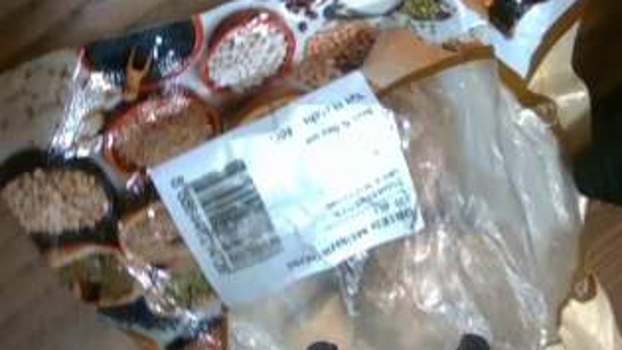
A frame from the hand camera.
Prompt: Can you see whether the spot at (486,165) or the spot at (621,325) is farther from the camera?
Response: spot at (621,325)

Prompt: distance camera the spot at (470,87)
[millimeters] A rough figure will do. Number only.
Response: 150

Prompt: Next, the distance between the spot at (314,89) and the spot at (621,325). [millimeters] A rough figure will do. Number only.
Response: 174

Prompt: Can you tell how far the spot at (123,260) is from the camera (millimeters)? A rough figure will do. Number only.
Response: 134

Prompt: How far does the spot at (314,89) lie from the point of view of this shot (millimeters)? A rough figure will do. Number only.
Response: 138

Prompt: From this vantage point, how far off is the spot at (348,12) (millimeters)? A rough figure will do. Number only.
Response: 139

